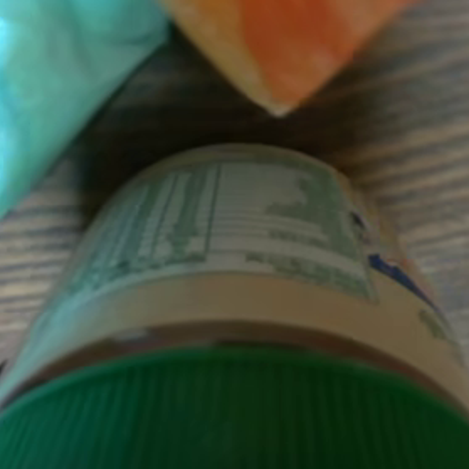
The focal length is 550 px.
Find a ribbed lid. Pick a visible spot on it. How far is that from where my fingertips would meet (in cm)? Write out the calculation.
Where the fingertips would meet: pixel (239, 382), depth ≈ 9.5 cm
Ribbed lid: pixel (258, 417), depth ≈ 4.9 cm
Ahead = object depth - fingertip depth = 4.9 - 9.5 = -4.6 cm
Right of the fingertips ≈ 0.2 cm
Down from the fingertips ≈ -1.4 cm
Distance = √(ahead² + right² + down²) = √((-4.6)² + 0.2² + (-1.4)²) = 4.8 cm
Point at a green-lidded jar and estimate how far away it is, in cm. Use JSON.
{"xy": [239, 360], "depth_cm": 5.4}
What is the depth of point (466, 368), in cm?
6.9
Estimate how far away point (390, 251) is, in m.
0.084
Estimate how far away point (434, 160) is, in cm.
10.9
